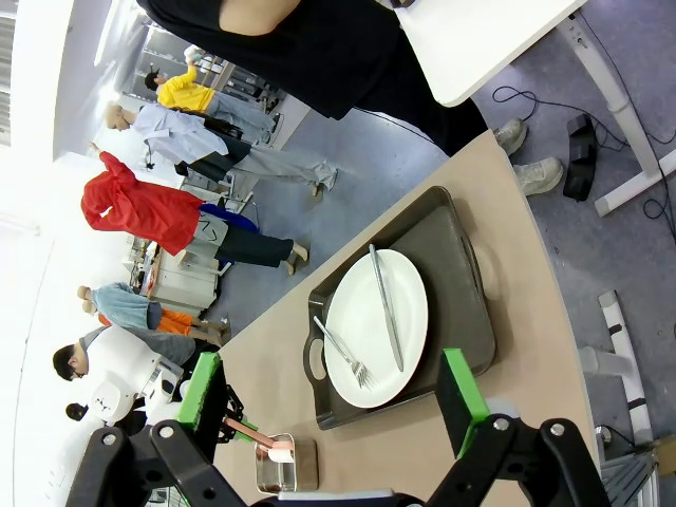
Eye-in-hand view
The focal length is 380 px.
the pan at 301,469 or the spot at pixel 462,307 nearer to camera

The spot at pixel 462,307

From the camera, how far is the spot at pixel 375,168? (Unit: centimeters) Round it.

Approx. 225 centimetres

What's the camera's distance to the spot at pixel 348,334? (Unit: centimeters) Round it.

Approx. 67 centimetres

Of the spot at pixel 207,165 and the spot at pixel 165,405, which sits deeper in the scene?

The spot at pixel 207,165

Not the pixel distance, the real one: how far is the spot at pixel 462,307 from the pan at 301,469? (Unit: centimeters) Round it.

Approx. 42 centimetres

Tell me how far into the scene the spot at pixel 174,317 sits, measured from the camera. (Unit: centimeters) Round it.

Approx. 381 centimetres

